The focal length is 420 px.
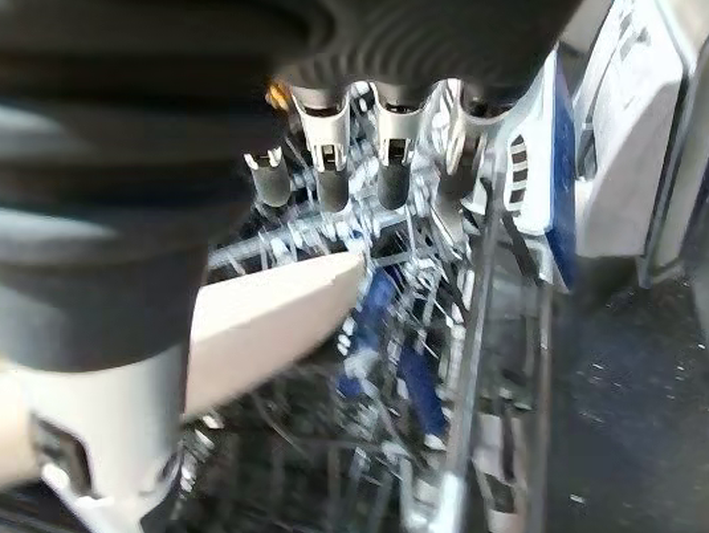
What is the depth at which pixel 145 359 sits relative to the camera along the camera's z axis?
2.70 inches

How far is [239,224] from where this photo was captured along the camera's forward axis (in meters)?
0.068

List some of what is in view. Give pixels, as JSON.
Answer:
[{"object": "plate", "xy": [265, 318]}]

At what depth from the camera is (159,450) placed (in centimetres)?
8.6

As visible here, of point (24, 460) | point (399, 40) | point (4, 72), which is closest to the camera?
point (4, 72)

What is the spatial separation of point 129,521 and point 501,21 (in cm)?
13.2

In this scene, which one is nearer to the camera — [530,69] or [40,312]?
[40,312]

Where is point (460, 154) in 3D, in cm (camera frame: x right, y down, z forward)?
(3.2, -3.4, 13.6)

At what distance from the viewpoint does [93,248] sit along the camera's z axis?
0.055m

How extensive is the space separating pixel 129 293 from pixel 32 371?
0.024 meters

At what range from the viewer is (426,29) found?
0.066 meters

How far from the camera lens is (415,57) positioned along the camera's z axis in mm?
72

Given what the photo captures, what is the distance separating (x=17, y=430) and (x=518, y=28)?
14.8cm

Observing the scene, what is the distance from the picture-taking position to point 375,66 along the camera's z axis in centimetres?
7.3

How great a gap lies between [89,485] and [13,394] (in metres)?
0.046

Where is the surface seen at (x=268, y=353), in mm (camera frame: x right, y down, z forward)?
(-26, 26, 125)

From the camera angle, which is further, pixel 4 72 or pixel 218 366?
pixel 218 366

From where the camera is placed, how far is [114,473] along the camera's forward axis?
3.27 inches
